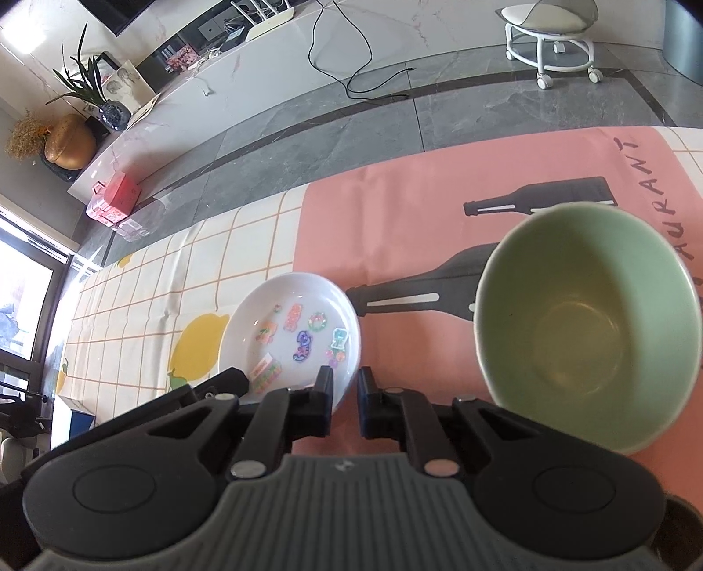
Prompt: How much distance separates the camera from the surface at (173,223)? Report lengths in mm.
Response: ~1105 millimetres

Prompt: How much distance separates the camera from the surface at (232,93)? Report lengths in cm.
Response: ~103.2 centimetres

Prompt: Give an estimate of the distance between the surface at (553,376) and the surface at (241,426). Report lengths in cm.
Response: ~12.9 centimetres

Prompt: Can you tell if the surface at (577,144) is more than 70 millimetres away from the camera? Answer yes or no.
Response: Yes

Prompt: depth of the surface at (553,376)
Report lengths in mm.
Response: ~124 millimetres

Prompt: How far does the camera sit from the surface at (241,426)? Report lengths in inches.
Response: ~3.2 inches

